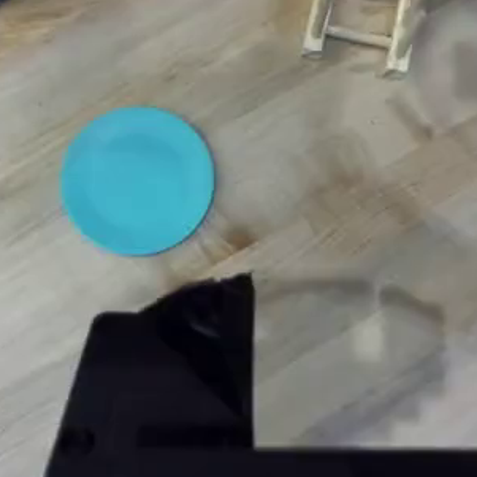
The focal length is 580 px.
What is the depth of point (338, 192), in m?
0.45
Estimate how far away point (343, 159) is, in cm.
44.9
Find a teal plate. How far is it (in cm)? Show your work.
Position in the image: (137, 171)
Edge pixels: (61, 181), (214, 181)
Apparent size = 214 − 61 = 153 px
Real size ≈ 11.5 cm
Distance = focal length × real size / apparent size = 580 × 11.5 / 153 = 43.6 cm
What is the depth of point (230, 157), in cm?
44.7
